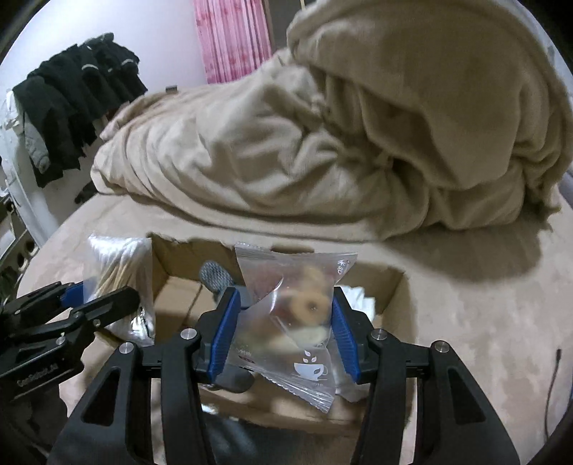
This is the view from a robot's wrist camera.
What's the depth to the spot at pixel (387,219), in mm? Answer in JSON. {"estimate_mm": 261}
Which object lies further away from the lens, the spot at pixel (394,119) or the spot at pixel (115,285)? Answer in JSON. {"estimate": "spot at pixel (394,119)"}
What is the distance between the spot at pixel (394,119) and the spot at pixel (115,285), measured point to point, in mm? Answer in JSON. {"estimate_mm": 306}
How far away from the viewer does the spot at pixel (187,271) sit, in mm? Answer in JSON. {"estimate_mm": 227}
What depth does the camera see the spot at pixel (312,111) at, in mm? Answer in JSON. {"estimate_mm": 244}
